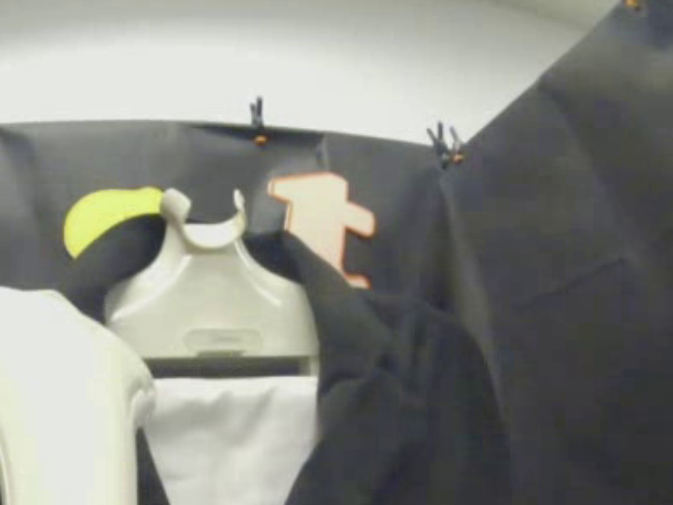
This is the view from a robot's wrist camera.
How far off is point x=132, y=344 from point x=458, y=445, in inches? Approx. 8.3 inches
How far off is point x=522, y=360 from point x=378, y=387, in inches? Approx. 25.3 inches
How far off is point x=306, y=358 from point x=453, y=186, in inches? Approx. 33.0 inches
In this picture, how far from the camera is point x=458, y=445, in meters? Approx. 0.322 meters
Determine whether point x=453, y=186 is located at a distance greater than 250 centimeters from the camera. No
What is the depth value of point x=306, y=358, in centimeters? Approx. 32.5 centimeters
